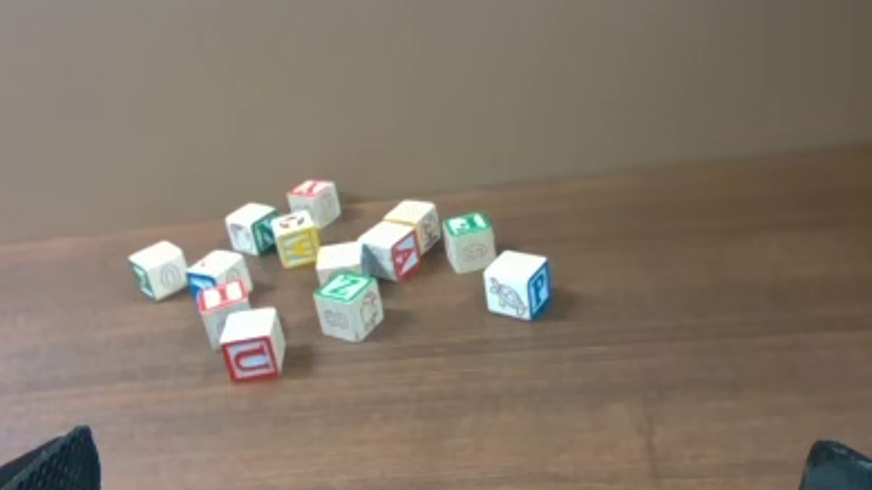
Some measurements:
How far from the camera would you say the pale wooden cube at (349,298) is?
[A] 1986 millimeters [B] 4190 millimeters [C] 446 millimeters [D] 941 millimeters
[C]

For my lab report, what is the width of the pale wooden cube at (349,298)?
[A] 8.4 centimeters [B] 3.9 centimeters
[B]

